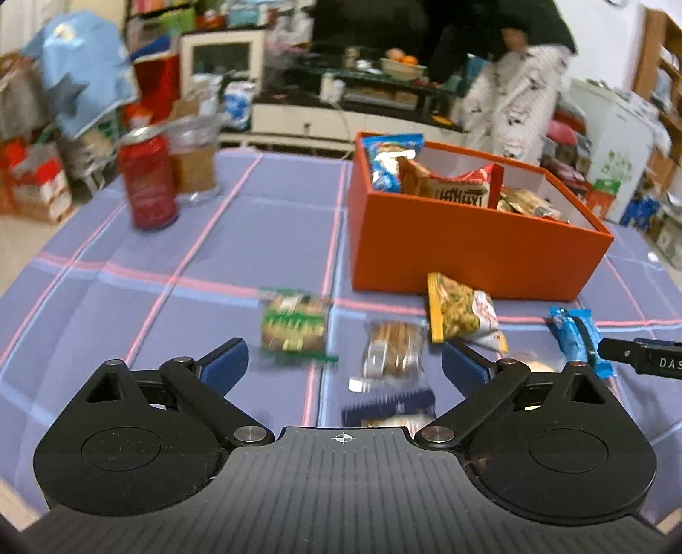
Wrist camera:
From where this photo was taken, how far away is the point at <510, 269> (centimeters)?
28 centimeters
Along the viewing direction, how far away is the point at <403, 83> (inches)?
54 inches
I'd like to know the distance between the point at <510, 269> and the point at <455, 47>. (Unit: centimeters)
162 centimeters
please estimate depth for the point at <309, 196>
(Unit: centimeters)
42 centimeters
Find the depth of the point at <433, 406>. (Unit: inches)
8 inches
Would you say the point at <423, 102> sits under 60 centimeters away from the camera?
Nope
